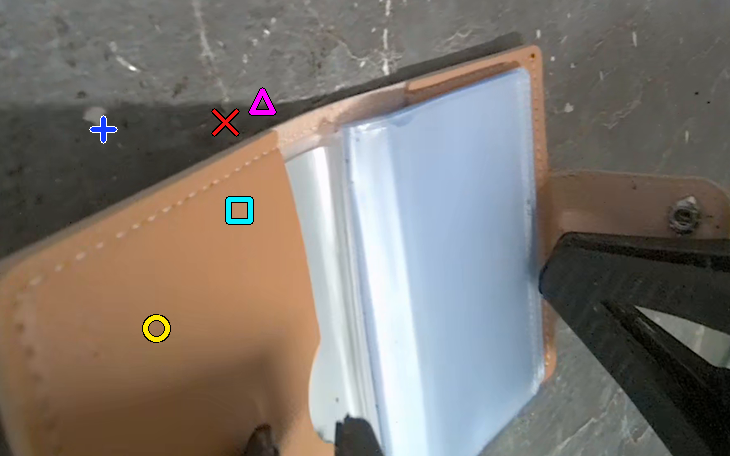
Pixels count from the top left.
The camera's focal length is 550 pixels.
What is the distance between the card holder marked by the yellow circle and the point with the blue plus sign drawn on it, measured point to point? 1.3 inches
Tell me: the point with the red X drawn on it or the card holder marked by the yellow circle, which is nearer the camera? the card holder marked by the yellow circle
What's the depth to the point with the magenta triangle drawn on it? 4.3 inches
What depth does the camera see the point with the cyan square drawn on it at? 3.7 inches
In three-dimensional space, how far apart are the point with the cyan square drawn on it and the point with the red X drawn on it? 0.8 inches
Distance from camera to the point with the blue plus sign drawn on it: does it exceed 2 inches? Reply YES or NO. YES
